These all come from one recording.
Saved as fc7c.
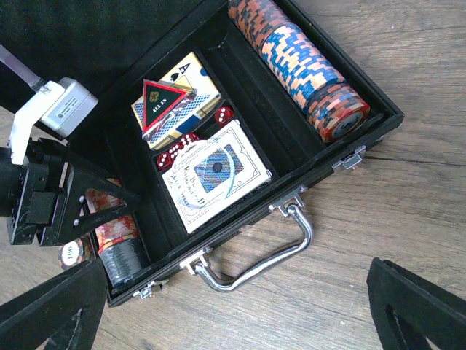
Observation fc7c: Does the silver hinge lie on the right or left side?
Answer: Right
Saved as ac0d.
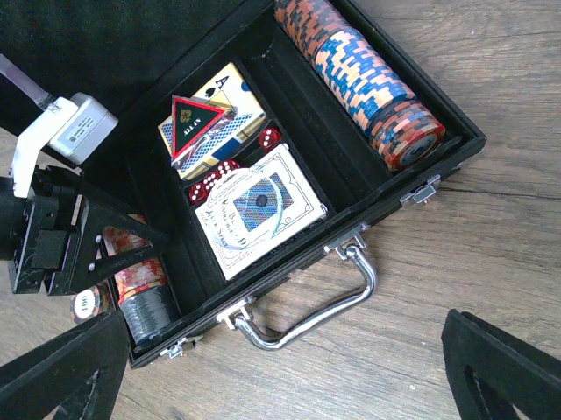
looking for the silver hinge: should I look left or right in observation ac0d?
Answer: Right
